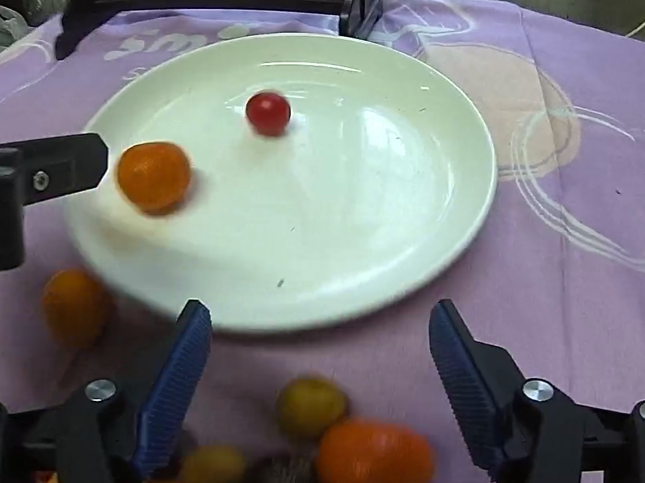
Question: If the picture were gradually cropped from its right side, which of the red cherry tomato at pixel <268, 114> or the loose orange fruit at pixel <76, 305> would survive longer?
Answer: the loose orange fruit

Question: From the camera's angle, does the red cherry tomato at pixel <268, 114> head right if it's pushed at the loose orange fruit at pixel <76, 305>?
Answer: no

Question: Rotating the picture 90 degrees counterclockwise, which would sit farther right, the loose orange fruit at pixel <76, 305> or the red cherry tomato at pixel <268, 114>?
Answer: the loose orange fruit

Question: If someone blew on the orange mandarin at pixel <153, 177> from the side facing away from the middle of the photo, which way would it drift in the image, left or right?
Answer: right

